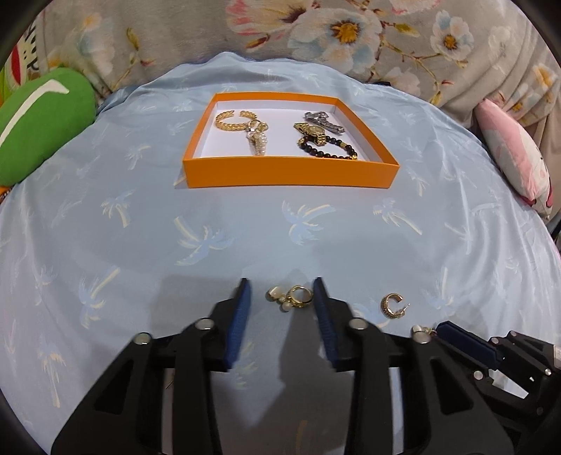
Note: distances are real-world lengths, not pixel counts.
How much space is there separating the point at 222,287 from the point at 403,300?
0.408 ft

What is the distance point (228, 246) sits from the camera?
0.486 ft

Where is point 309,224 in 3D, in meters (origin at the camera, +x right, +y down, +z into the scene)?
(0.022, -0.002, 0.168)

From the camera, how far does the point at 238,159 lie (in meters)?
0.168

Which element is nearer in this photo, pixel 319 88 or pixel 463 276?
pixel 463 276

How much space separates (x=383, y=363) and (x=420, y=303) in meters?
0.102

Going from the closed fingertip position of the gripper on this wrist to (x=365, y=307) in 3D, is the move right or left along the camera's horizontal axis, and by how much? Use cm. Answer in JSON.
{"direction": "right", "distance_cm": 5.5}

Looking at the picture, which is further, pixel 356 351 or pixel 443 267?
pixel 443 267

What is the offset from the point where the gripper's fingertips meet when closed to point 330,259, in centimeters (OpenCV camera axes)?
(3.6, -1.2, 1.8)

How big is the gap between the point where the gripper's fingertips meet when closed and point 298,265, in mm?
20

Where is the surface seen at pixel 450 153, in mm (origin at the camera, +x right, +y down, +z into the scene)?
(351, -151, 323)

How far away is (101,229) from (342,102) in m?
0.367

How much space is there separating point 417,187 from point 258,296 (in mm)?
222

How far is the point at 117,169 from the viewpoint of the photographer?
7.76 inches

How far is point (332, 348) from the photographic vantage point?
0.231ft

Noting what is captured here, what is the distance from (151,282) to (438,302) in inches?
8.31

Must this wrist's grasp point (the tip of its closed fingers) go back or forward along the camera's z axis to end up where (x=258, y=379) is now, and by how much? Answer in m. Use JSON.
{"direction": "back", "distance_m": 0.036}

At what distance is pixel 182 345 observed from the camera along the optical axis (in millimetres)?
62

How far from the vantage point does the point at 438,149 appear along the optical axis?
0.284 meters

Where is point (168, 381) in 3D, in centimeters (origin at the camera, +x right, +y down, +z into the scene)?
(-6.3, 8.6, 8.5)

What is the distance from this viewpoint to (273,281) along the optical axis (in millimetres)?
134

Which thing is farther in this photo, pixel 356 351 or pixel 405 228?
pixel 405 228

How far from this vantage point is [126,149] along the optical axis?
224 millimetres

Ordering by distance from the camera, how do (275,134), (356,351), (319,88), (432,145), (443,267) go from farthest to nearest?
(319,88) → (432,145) → (275,134) → (443,267) → (356,351)

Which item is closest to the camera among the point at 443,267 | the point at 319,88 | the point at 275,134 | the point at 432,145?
the point at 443,267

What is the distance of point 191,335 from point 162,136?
0.278 metres

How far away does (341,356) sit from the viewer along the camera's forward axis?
6.4 centimetres
